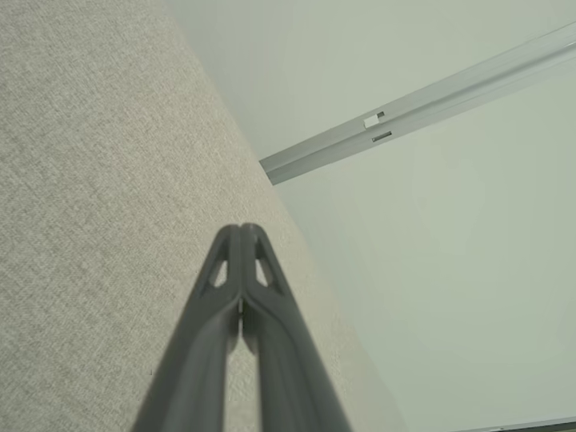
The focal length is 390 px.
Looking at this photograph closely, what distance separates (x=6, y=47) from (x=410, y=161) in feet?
2.306

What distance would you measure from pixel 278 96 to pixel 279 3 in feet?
0.495

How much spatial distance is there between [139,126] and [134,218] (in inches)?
2.64

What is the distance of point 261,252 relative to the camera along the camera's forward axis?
3.63 inches

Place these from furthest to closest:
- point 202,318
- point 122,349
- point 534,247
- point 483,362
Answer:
1. point 483,362
2. point 534,247
3. point 122,349
4. point 202,318

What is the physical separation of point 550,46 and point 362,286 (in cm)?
57.5

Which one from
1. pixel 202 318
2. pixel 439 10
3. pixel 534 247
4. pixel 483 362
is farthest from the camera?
pixel 483 362

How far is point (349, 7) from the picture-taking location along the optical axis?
622mm

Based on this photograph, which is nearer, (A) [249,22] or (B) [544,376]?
(A) [249,22]

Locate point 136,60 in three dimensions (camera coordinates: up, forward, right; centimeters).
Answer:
(11.0, 26.1, -10.6)

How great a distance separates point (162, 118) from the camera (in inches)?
10.44

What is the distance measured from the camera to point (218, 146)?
34.4 centimetres

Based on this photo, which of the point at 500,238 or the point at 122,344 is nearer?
the point at 122,344

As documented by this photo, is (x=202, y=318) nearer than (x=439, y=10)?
Yes

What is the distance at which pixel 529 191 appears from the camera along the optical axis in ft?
2.480

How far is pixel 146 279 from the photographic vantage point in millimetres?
201

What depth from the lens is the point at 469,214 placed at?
814mm

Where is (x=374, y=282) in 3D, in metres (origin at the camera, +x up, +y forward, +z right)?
(-0.152, 0.942, 0.198)

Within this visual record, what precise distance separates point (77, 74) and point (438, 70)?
2.005ft

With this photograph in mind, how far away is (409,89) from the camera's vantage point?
692 millimetres

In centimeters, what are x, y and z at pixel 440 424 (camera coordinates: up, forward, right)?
(-61.8, 121.7, 44.9)

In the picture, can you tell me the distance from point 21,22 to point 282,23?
0.528 metres

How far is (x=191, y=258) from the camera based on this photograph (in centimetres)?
24.4
